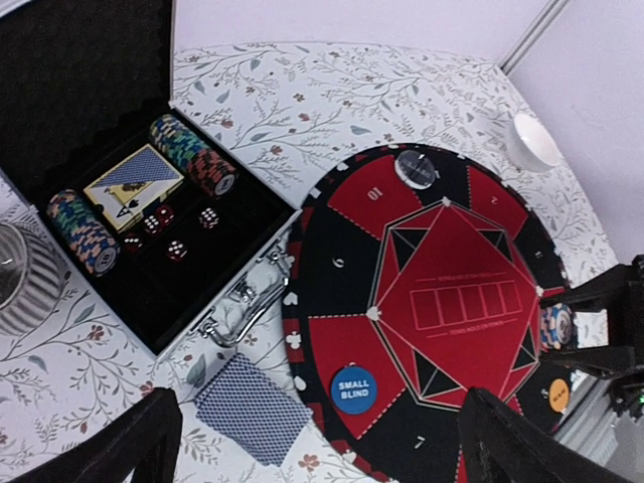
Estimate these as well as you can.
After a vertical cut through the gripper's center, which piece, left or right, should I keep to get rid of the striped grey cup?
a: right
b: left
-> a: right
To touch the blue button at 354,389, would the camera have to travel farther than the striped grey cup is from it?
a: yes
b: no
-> a: yes
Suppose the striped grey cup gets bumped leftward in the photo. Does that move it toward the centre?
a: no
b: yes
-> a: no
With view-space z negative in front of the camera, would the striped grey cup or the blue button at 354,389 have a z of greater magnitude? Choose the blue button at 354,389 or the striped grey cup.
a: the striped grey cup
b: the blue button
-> b: the blue button
